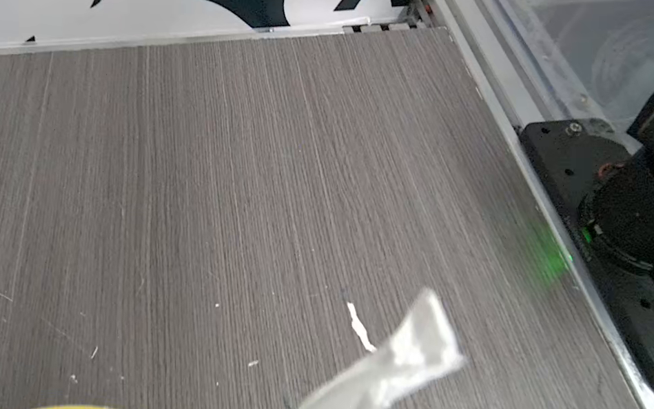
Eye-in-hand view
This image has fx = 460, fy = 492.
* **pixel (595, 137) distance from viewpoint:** 16.7 in
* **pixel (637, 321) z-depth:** 13.1 in
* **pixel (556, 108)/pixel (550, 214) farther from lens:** pixel (556, 108)
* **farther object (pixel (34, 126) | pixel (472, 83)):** pixel (472, 83)
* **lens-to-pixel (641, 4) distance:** 22.3 in
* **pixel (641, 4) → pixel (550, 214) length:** 12.1 in
